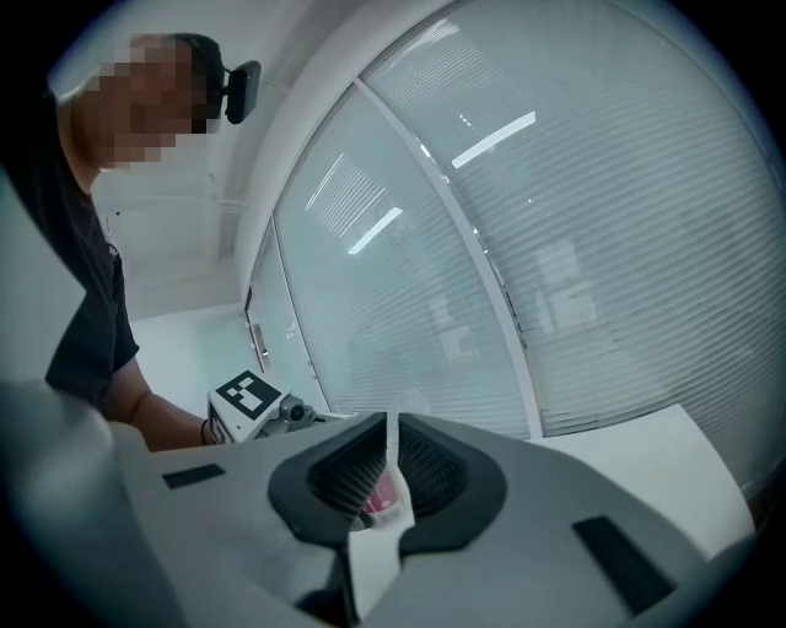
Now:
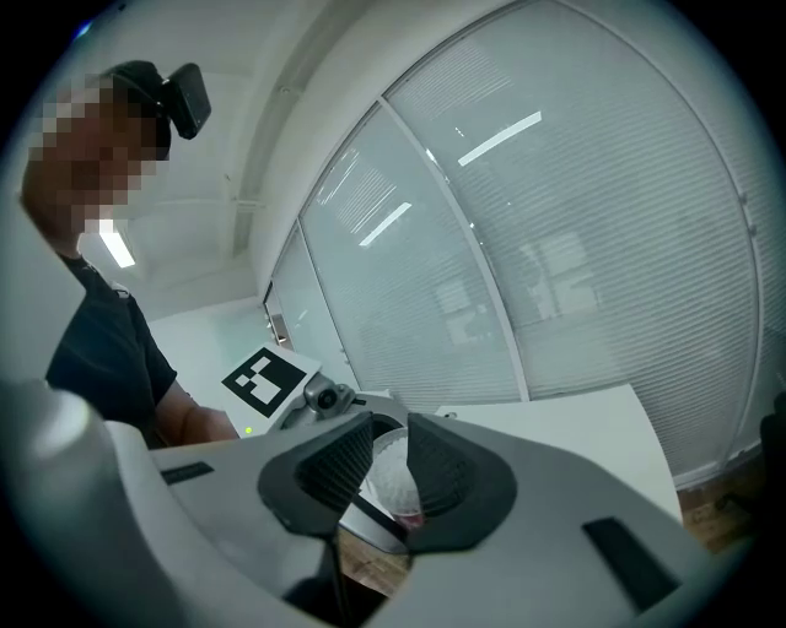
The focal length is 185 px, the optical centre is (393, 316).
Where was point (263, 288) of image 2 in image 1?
[244, 294]
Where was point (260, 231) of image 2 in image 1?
[244, 234]
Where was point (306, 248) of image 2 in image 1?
[278, 247]
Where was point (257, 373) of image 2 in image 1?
moved
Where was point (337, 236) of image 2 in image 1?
[305, 229]
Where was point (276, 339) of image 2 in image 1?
[257, 351]
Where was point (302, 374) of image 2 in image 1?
moved
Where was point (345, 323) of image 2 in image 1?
[312, 330]
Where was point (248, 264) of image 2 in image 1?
[234, 270]
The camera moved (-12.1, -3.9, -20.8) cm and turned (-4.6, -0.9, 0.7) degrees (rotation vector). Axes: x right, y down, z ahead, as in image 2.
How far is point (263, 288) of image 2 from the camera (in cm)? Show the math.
Same point in image 1: (244, 294)
Lens distortion: too large to triangulate
Estimated depth ≈ 230.0 cm
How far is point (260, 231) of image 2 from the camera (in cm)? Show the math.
Same point in image 1: (244, 234)
Lens distortion: too large to triangulate
Estimated depth ≈ 194.8 cm
